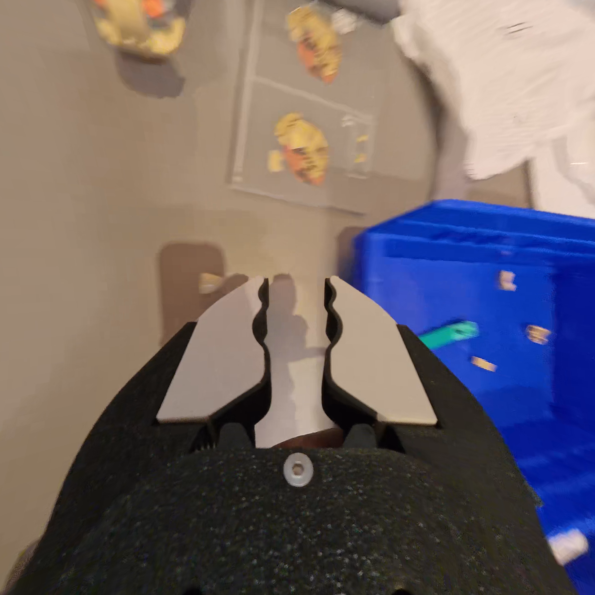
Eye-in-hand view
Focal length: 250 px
### Report the depth value at the blue bin @ 482,289. [m] Just the number.
0.274

### Which is further off, the spot at 129,407 or the green bar @ 451,335?
green bar @ 451,335

### please estimate depth for the spot at 14,273
[m] Just the number.
0.172

### For my depth test, please say which of the spot at 232,347 and the spot at 407,148 is the farther object.
spot at 407,148

### Depth-wise, the spot at 208,177 or the spot at 452,151: which comes first?
spot at 208,177

### The green bar @ 451,335 from the spot at 208,177, distance, in m? Just the number.
0.271

### What is the depth value of the spot at 10,124, in m? Just the number.
0.171

